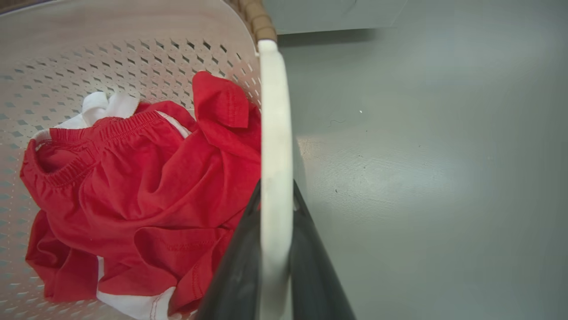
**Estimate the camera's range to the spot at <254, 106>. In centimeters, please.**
19.2 centimeters

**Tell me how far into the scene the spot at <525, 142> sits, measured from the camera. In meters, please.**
0.199 meters

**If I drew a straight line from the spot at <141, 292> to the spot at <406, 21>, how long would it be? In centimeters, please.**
35.8 centimeters

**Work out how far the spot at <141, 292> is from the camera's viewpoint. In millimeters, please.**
175 millimeters

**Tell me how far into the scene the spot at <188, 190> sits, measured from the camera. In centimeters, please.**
17.6 centimeters

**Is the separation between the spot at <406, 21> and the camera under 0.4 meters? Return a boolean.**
true

